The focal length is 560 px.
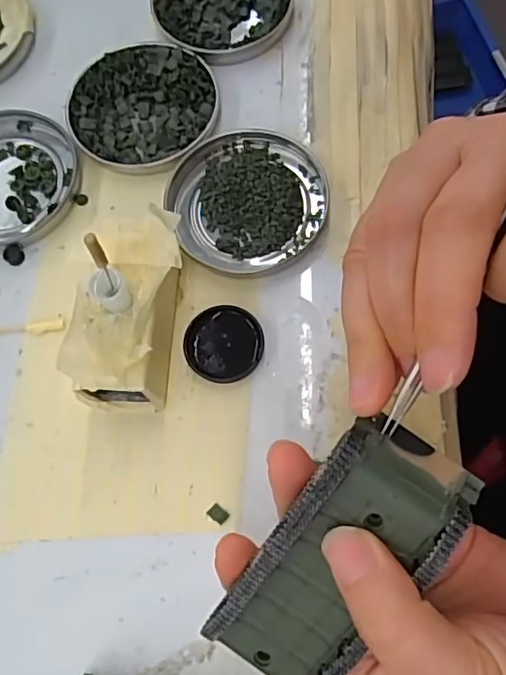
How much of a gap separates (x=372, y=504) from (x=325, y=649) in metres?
0.06

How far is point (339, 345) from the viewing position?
259mm

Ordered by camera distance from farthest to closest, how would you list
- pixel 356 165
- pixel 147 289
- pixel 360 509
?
pixel 356 165 → pixel 147 289 → pixel 360 509

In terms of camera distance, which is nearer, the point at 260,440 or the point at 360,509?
the point at 360,509

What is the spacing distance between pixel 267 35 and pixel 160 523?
0.854 ft

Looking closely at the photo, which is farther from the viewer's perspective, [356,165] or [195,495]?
[356,165]

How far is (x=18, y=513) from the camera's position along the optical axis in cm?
25.1

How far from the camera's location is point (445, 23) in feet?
3.71

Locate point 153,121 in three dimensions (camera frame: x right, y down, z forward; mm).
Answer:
(-51, -116, 311)

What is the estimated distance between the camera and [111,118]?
31.3 cm

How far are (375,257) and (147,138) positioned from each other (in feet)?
0.64

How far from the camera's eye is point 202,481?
0.25m

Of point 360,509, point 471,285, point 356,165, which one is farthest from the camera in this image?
point 356,165

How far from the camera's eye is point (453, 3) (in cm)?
110.9

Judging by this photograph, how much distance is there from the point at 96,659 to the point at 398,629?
0.14 meters

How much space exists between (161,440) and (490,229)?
0.556ft

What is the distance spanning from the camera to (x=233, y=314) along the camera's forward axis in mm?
265

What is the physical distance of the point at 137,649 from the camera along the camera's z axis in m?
0.23

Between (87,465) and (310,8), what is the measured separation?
0.28 meters

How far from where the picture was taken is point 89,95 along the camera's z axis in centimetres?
31.3

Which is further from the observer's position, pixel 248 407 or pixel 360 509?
pixel 248 407

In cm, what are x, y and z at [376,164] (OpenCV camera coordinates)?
(6.5, -8.8, 28.5)

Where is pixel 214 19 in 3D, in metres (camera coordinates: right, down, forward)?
(-0.020, -0.181, 0.328)
